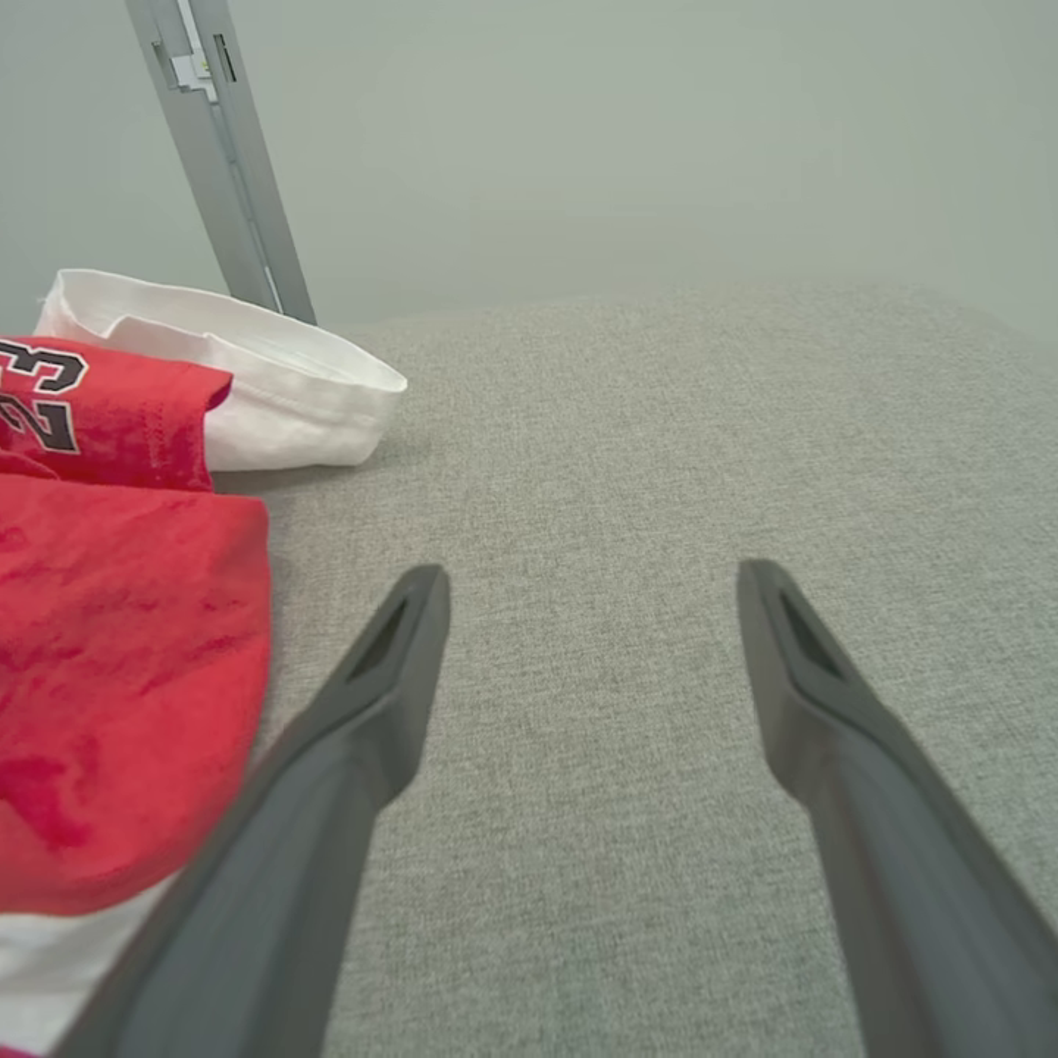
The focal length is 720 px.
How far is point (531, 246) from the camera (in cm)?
72.2
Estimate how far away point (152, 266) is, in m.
0.677
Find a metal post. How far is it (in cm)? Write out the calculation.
Position in the image: (221, 163)
Endpoints: (185, 172), (265, 148)
Apparent size = sqrt((265 - 185)^2 + (172 - 148)^2) = 84 px
True size ≈ 7.5 cm
Distance from the camera = focal length * true size / apparent size = 720 * 7.5 / 84 = 64.3 cm
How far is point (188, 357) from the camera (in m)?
0.246
